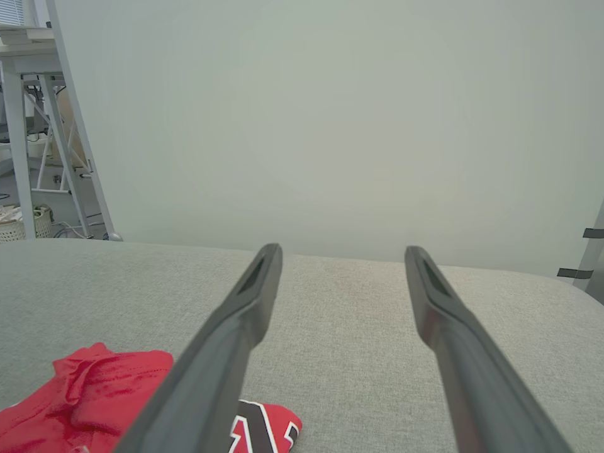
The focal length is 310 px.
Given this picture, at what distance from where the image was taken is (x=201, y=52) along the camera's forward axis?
0.661m

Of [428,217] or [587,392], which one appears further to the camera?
[428,217]

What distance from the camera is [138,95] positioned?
752mm

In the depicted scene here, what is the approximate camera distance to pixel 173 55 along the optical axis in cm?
68.2

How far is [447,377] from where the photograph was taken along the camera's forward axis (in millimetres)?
69

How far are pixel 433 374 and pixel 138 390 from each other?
0.252m

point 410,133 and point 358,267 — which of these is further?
point 410,133

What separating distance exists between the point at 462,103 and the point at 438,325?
0.583 meters

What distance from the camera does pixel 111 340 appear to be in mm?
343

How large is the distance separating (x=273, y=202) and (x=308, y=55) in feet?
1.062

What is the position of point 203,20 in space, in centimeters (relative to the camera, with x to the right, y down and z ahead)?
(-19.8, -41.6, 63.3)

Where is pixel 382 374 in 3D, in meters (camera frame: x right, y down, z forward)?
(0.076, 0.141, 0.286)

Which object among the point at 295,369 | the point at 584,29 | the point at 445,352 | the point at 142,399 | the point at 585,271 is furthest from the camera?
the point at 585,271

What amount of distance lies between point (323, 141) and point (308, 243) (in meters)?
0.250

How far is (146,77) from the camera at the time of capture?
72.5 centimetres

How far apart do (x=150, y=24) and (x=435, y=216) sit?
2.401 feet

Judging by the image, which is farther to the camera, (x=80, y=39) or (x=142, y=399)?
(x=80, y=39)

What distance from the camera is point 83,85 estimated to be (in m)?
0.790

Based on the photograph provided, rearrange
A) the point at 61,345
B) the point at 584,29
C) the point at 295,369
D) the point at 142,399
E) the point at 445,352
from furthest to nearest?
the point at 584,29 → the point at 61,345 → the point at 295,369 → the point at 142,399 → the point at 445,352

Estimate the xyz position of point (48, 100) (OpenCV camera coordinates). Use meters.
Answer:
(-1.114, -0.555, 1.416)

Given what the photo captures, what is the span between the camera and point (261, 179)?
0.735 metres

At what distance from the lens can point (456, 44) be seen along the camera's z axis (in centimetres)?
50.2

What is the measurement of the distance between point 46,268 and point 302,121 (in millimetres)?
509
